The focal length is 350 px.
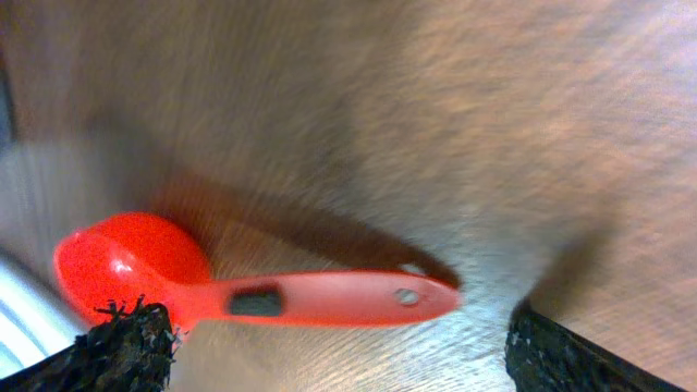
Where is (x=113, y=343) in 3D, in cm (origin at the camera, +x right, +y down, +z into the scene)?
(-4.8, 3.0, 7.2)

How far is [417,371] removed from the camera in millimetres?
126

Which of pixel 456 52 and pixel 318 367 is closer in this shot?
pixel 456 52

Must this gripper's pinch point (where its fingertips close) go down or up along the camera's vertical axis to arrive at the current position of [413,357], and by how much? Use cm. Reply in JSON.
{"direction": "down", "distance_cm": 2.2}

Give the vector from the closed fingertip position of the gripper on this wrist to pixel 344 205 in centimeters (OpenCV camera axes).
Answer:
(0.0, -3.2, 0.7)

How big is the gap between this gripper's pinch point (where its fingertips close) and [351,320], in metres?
0.013

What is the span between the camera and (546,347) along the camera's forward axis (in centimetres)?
7.9

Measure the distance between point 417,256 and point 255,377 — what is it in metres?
0.143

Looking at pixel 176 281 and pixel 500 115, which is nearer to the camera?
pixel 500 115

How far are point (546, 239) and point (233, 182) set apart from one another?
0.093 meters

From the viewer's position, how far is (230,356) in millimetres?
194

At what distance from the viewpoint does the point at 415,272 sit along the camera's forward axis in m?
0.103

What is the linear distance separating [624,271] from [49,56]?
19.1cm

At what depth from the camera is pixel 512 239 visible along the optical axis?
84 mm

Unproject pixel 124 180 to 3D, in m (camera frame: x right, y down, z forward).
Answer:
(-0.094, -0.006, 0.149)

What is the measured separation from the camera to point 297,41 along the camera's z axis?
3.27 inches

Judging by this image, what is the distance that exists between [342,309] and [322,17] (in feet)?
0.258

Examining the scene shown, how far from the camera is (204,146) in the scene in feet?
0.381

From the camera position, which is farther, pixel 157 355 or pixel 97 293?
pixel 97 293

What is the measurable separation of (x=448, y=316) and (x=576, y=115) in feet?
0.217

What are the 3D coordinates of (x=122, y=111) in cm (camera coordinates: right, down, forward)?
(-8.0, -3.0, 12.7)

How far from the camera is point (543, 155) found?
0.234ft

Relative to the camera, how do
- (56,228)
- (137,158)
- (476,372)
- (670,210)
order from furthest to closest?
(56,228) → (137,158) → (476,372) → (670,210)

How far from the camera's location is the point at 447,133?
0.078 meters

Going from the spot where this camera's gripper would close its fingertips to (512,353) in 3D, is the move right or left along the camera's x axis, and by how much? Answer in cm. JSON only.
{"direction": "right", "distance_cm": 4.6}

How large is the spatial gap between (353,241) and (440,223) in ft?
0.093

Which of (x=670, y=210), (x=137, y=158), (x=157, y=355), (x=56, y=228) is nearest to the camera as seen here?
(x=670, y=210)
